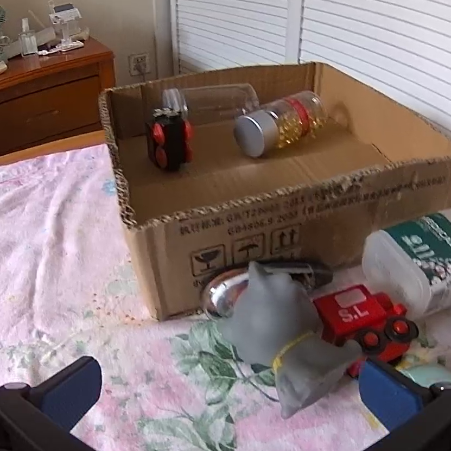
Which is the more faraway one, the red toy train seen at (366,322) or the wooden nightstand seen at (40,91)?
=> the wooden nightstand
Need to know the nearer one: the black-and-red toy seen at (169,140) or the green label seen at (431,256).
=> the green label
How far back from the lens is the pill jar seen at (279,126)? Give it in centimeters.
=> around 34.4 centimeters
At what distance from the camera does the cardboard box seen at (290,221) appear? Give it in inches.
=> around 9.0 inches
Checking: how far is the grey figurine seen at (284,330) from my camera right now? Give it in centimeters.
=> around 19.5 centimeters
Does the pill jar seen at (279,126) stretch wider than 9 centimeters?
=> nope
